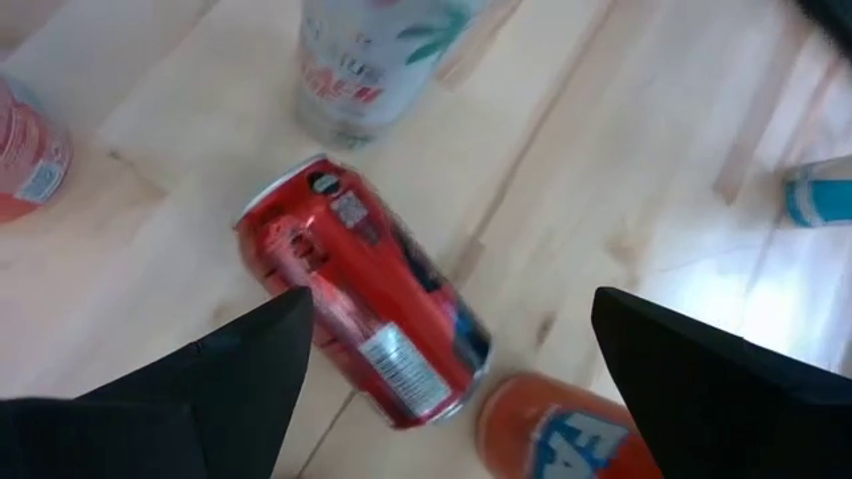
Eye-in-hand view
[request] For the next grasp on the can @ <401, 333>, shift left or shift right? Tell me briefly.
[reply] To line up with the can @ <401, 333>, the gripper must shift left.
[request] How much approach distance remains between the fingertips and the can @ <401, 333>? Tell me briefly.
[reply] For the fingertips to be even with the can @ <401, 333>, the arm must advance 40 mm.
